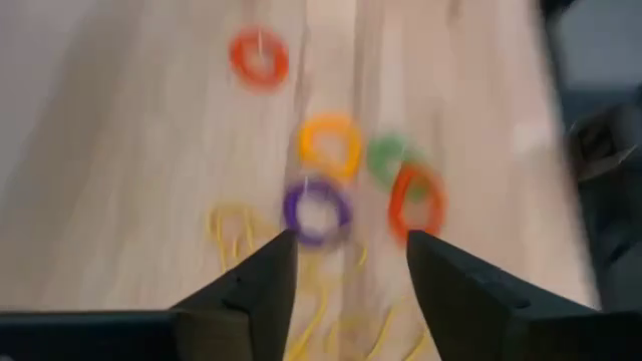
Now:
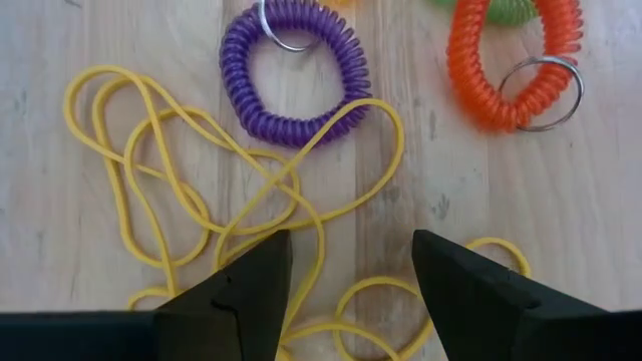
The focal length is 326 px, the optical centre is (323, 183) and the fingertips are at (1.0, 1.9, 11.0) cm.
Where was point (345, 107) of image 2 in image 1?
[340, 230]
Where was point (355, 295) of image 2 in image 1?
[341, 327]
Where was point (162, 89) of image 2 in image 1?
[254, 215]
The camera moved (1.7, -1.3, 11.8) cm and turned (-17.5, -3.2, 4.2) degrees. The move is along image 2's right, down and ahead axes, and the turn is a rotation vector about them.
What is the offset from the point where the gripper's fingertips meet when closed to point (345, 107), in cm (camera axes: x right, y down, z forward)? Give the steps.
Match in image 1: (340, 230)
Lens distortion: small
Without the rotation = (340, 230) rotated by (17.5, 3.2, -4.2) degrees = (358, 128)
Parallax in y = 128 - 107 = 21 px
Pixels from centre = 128 - 183 = -55 px
Depth = (focal length * move down - pixels from centre * move ahead) / parallax = (326 * (-1.3) - (-55) * 11.8) / 21 = (-423.8 - (-649)) / 21 = 225.2 / 21 = 10.7 cm
Right of the camera = (x - centre x) * depth / focal length = (345 - 323) * 10.7 / 326 = 0.7 cm
Down from the camera = (y - centre y) * depth / focal length = (107 - 183) * 10.7 / 326 = -2.5 cm
From the fingertips = (right, down, depth) - fingertips = (0.7, -2.5, 10.7) - (1.0, 1.9, 11.0) = (-0.3, -4.4, -0.3) cm
Is that point where the fingertips would close? no
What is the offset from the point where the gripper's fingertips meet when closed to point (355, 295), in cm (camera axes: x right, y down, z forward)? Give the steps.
Match in image 1: (341, 327)
Lens distortion: small
Without the rotation = (341, 327) rotated by (17.5, 3.2, -4.2) degrees = (364, 217)
Parallax in y = 217 - 295 = -78 px
Pixels from centre = 217 - 183 = 34 px
Depth = (focal length * move down - pixels from centre * move ahead) / parallax = (326 * (-1.3) - 34 * 11.8) / (-78) = (-423.8 - 401.2) / (-78) = -825 / (-78) = 10.6 cm
Right of the camera = (x - centre x) * depth / focal length = (355 - 323) * 10.6 / 326 = 1.0 cm
Down from the camera = (y - centre y) * depth / focal length = (295 - 183) * 10.6 / 326 = 3.6 cm
From the fingertips = (right, down, depth) - fingertips = (1.0, 3.6, 10.6) - (1.0, 1.9, 11.0) = (0.0, 1.7, -0.4) cm
Is that point where the fingertips would close? maybe
